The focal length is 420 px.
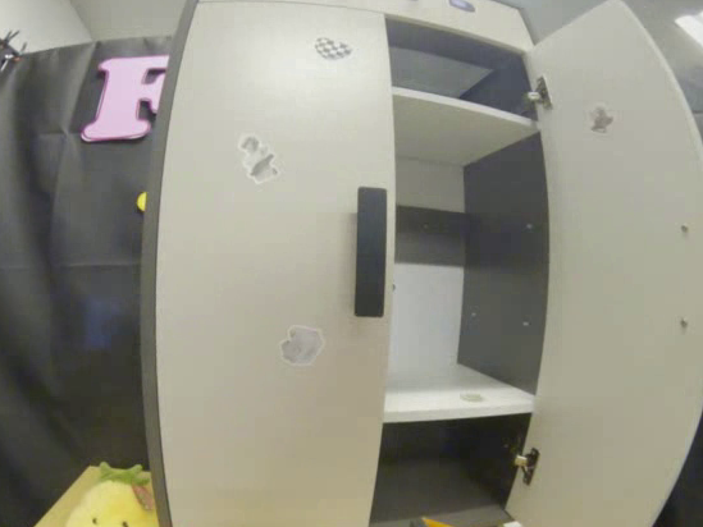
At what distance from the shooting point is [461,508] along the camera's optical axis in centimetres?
54.6

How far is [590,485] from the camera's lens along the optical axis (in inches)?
15.19

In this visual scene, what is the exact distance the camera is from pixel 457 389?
0.616m

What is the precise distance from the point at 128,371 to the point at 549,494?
2.900ft

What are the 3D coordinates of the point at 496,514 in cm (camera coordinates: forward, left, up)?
(52.4, -26.1, -45.0)

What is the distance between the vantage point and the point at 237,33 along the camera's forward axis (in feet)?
1.441

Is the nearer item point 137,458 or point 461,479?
point 461,479

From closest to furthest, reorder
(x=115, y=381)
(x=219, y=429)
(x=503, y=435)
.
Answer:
(x=219, y=429), (x=503, y=435), (x=115, y=381)

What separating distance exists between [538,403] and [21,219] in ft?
3.684

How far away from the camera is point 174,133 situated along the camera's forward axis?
412mm

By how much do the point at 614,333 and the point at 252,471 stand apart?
1.557 ft

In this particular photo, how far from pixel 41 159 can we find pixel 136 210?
0.315 meters

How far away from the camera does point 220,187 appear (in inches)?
16.67

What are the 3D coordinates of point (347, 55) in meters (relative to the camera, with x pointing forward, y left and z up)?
(0.475, -0.006, 0.313)

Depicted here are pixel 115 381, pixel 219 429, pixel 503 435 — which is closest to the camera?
pixel 219 429

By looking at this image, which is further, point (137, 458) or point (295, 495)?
point (137, 458)

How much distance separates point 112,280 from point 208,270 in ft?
1.744

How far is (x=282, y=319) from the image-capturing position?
0.432 meters

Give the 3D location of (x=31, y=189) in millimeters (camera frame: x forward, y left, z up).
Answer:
(738, 735, 239)

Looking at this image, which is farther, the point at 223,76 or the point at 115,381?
the point at 115,381

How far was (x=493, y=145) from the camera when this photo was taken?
64.3 centimetres

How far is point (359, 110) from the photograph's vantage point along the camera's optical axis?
0.472 meters

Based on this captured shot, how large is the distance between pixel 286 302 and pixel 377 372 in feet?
0.461
